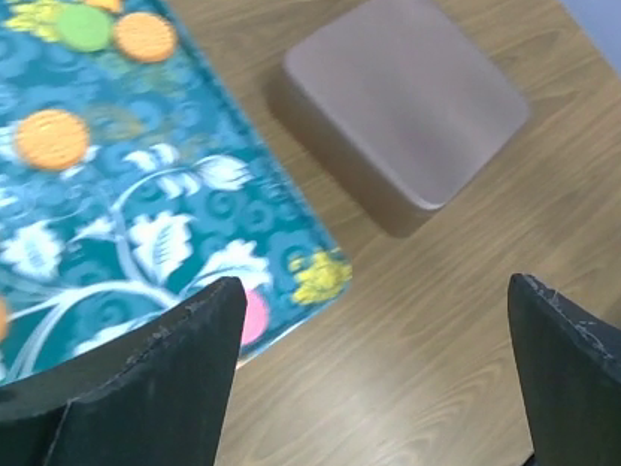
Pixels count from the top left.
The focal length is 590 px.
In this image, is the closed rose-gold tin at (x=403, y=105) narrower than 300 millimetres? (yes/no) Yes
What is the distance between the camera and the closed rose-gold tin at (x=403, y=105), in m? 0.50
